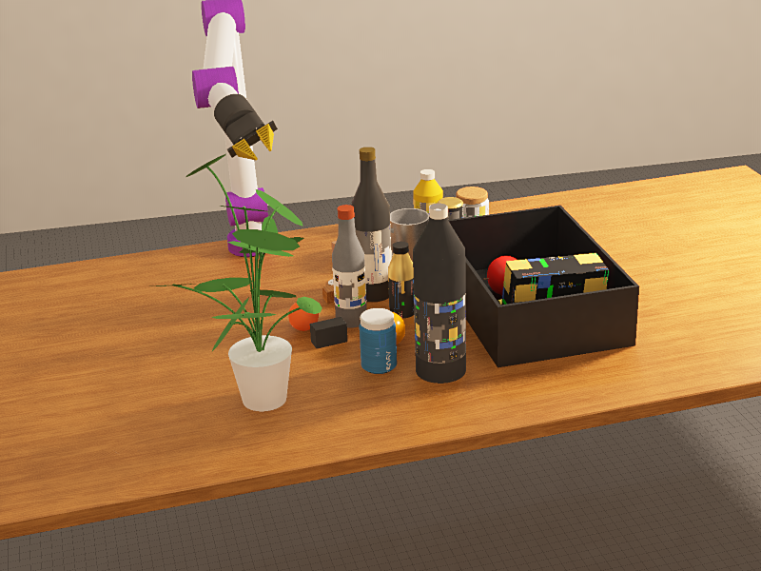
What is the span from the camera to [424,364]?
2123mm

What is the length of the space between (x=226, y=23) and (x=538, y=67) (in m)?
2.495

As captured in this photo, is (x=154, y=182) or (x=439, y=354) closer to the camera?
(x=439, y=354)

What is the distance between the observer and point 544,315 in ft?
7.029

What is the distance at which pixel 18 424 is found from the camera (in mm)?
2058

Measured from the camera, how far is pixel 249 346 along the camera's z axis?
2.071 metres

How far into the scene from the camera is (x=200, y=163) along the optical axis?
15.339ft

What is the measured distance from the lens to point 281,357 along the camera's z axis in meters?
2.036

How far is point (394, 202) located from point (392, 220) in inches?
88.40

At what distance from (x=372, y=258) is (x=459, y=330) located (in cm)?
33.1

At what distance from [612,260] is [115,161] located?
2774mm

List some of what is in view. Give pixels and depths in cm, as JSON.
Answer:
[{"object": "box", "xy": [328, 332], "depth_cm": 224.3}]

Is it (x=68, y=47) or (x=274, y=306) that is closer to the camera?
(x=274, y=306)

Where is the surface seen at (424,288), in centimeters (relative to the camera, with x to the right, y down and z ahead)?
(7.3, 0.6, 205.4)

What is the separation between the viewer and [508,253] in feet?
8.227

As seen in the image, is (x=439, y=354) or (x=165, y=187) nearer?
(x=439, y=354)

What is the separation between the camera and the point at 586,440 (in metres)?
3.295

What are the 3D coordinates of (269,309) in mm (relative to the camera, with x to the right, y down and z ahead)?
(-214, 47, 2393)
